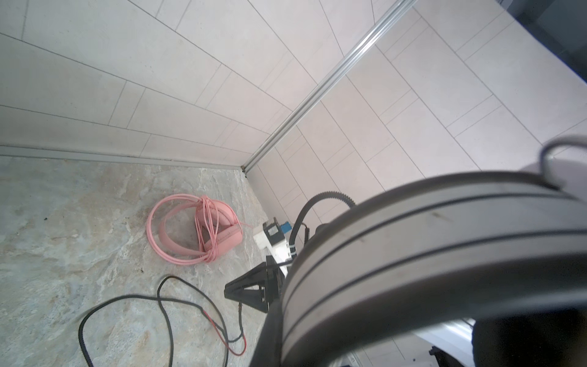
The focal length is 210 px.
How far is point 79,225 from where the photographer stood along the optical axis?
39.6cm

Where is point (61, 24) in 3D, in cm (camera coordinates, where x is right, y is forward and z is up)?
(-33.6, 31.1, 24.5)

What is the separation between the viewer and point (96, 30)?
33.8cm

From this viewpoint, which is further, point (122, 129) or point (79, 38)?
point (122, 129)

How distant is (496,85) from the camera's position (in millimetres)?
576

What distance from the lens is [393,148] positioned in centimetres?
70.9

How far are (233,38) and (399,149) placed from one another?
1.943 ft

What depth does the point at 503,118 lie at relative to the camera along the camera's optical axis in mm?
574

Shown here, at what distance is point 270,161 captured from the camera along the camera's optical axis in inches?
37.41

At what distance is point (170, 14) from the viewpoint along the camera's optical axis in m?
0.372

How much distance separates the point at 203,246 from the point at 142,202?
18.1cm

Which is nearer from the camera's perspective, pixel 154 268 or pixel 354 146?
pixel 154 268

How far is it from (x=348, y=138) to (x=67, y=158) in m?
0.801

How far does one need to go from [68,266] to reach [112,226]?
10.0cm

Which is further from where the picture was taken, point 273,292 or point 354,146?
point 354,146

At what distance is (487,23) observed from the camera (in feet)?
1.888

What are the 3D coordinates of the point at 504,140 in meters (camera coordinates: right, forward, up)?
(0.622, 0.575, 0.145)

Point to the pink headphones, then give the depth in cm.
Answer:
(193, 235), 57.3 cm
